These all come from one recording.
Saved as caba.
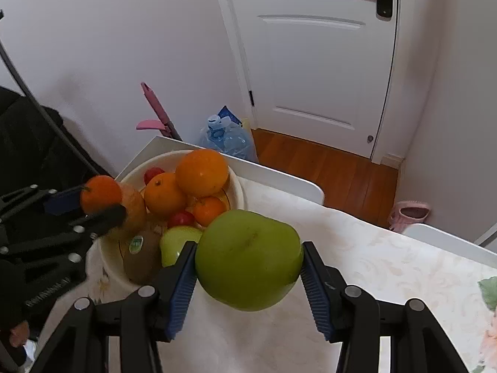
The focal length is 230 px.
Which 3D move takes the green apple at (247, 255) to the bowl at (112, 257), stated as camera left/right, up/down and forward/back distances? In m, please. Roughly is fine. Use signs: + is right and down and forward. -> [-0.17, 0.06, 0.15]
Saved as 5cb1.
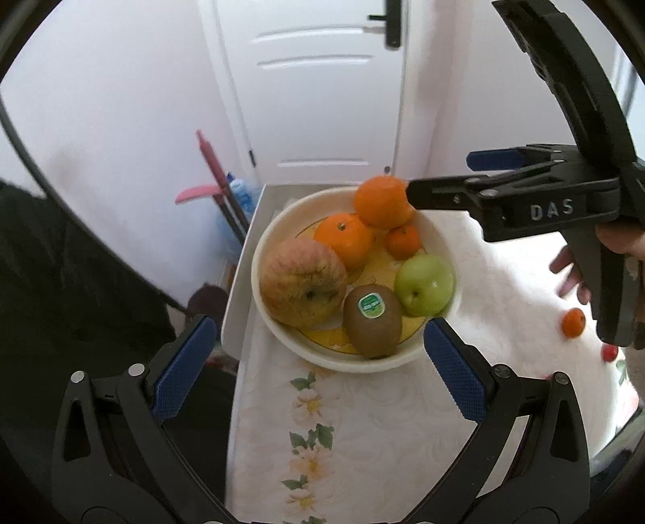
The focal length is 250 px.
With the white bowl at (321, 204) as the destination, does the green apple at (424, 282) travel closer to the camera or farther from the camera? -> farther
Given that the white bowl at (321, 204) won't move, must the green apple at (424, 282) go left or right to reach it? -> left
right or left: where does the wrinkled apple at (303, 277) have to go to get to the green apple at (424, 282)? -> right
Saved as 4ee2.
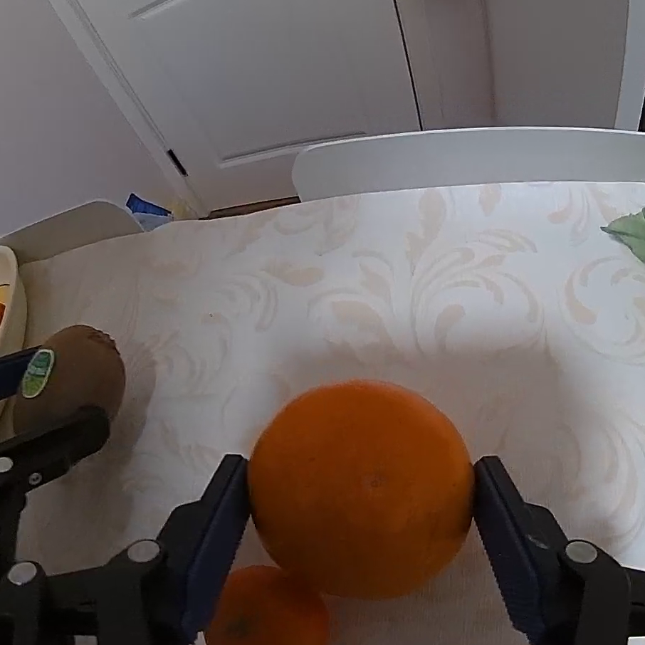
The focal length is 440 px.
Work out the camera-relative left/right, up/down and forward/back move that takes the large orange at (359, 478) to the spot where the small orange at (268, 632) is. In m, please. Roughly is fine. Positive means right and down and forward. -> [-0.02, 0.05, 0.00]
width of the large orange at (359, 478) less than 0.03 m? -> no
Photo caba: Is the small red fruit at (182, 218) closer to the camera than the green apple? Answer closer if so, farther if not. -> farther
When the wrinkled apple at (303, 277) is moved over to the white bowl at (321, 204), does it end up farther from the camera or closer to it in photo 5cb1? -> farther
